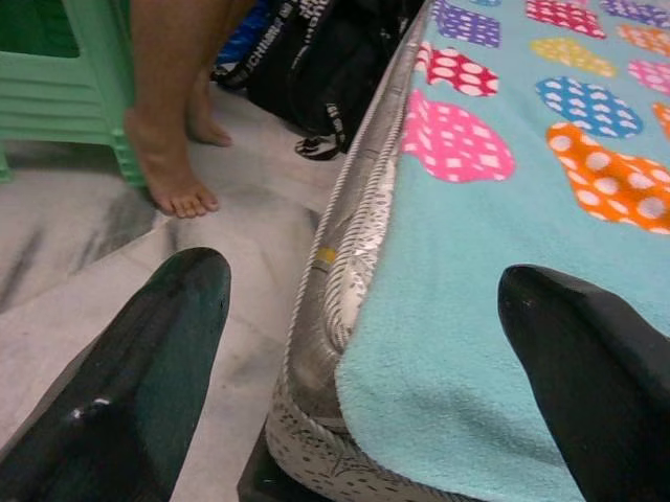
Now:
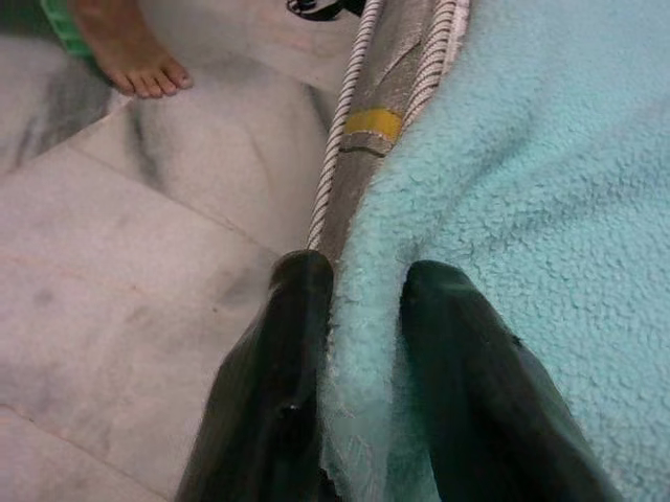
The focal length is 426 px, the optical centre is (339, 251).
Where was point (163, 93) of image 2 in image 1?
[196, 214]
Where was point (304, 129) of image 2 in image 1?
[303, 243]
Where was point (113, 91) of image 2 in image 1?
[158, 212]
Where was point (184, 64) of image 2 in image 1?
[214, 192]
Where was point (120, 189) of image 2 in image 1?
hidden
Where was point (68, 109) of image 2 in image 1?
[122, 225]
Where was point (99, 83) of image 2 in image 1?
[149, 206]
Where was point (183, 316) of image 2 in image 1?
hidden
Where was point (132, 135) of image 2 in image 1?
[169, 246]
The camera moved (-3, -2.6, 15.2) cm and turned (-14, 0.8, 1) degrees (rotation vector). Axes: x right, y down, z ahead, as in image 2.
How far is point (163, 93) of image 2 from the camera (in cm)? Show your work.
In image 1: (196, 214)
Lens distortion: small
Corrected for the turn = (196, 214) rotated by (14, -0.8, -1) degrees = (180, 107)
Disparity in x = 180 - 163 = 17 px
Pixels from centre = 180 - 339 = -159 px
Depth = (focal length * move right - pixels from centre * move ahead) / disparity = (426 * (-3) - (-159) * 15.2) / 17 = (-1278 - (-2416.8)) / 17 = 1138.8 / 17 = 67.0 cm
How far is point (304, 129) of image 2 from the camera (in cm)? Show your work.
In image 1: (303, 243)
Lens distortion: small
Corrected for the turn = (303, 243) rotated by (14, -0.8, -1) degrees = (295, 137)
Disparity in x = 295 - 304 = -9 px, too small to triangulate
Depth ~ 68.4 cm
